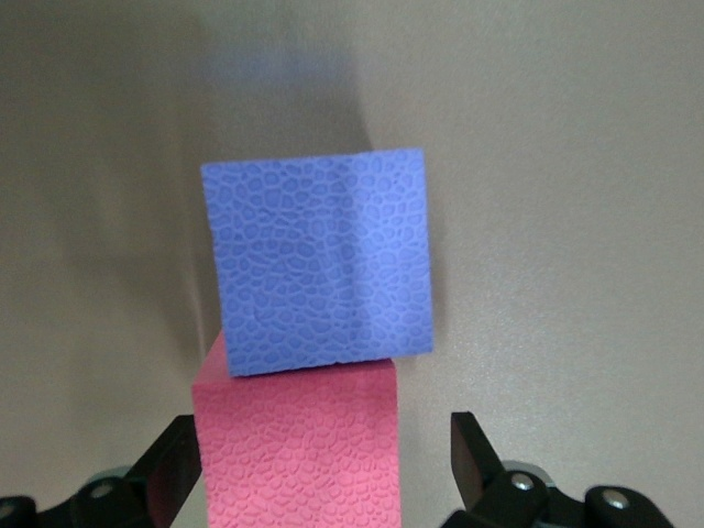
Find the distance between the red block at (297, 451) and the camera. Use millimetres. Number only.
122
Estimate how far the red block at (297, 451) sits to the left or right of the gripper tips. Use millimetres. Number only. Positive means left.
+6
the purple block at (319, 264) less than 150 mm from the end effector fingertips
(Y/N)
Y
